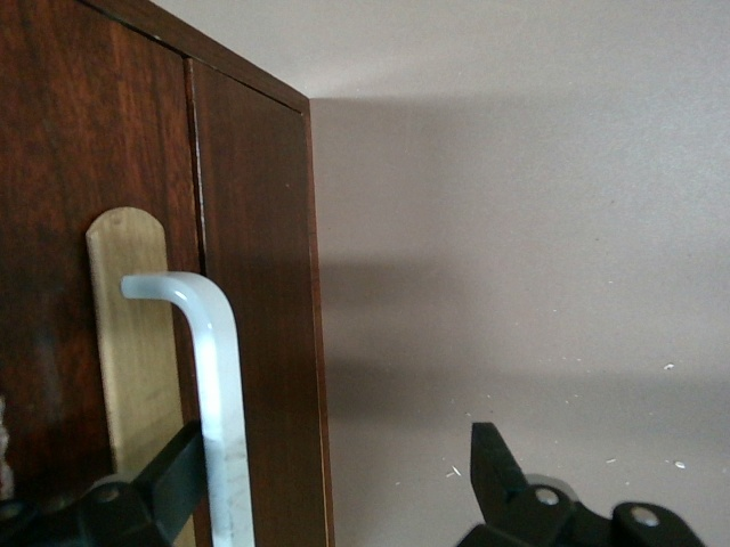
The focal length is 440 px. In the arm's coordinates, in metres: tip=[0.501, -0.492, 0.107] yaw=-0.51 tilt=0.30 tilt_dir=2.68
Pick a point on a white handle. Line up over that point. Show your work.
White handle: pixel (194, 293)
Spot straight below the gripper: (407, 360)
Offset right in the picture ≈ -0.028 m
Offset up in the picture ≈ 0.062 m
Picture right, in the arm's axes = (cos(yaw), sin(yaw)) = (cos(-0.51), sin(-0.51)) = (0.873, -0.488)
Picture up, in the arm's axes = (-sin(yaw), cos(yaw)) = (0.488, 0.873)
Move = offset right × picture right + offset up × picture up = -0.028 × (0.873, -0.488) + 0.062 × (0.488, 0.873) = (0.006, 0.068) m
Goal = tip + move = (0.501, -0.492) + (0.006, 0.068) = (0.507, -0.424) m
Length of the move = √(0.006² + 0.068²) = 0.068 m
Lined up to begin with (within 0.02 m)? 0.068 ≥ 0.02, so no
